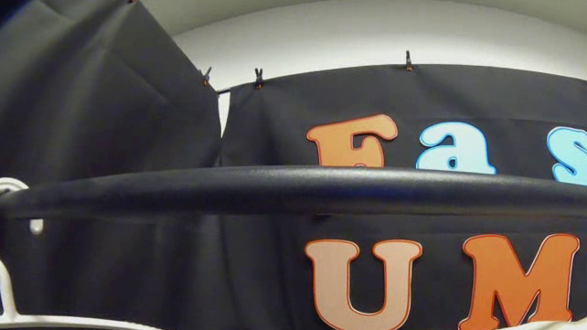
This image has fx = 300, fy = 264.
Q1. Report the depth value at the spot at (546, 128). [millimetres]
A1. That's 712 mm.

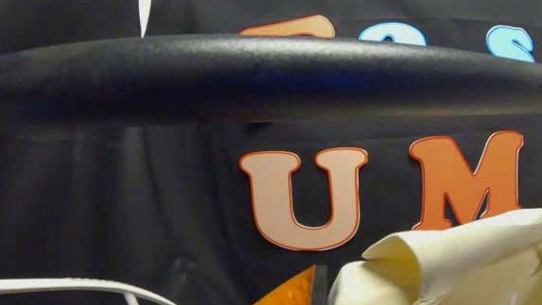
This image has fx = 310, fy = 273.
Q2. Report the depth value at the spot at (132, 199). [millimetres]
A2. That's 782 mm.

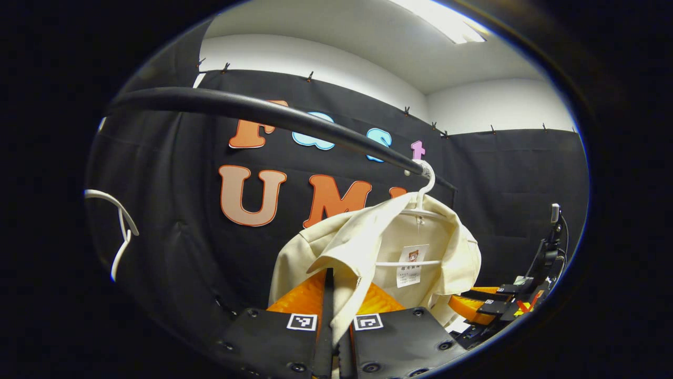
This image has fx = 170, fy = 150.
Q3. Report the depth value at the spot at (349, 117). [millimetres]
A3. That's 964 mm.

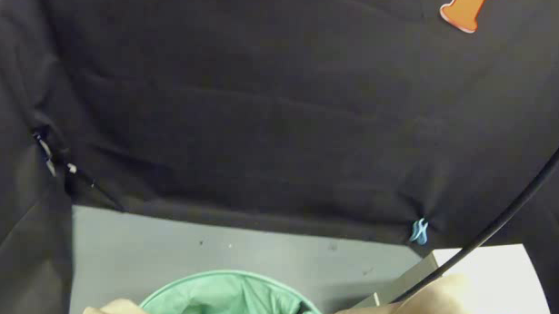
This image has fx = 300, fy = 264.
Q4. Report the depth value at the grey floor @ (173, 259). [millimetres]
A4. That's 996 mm.

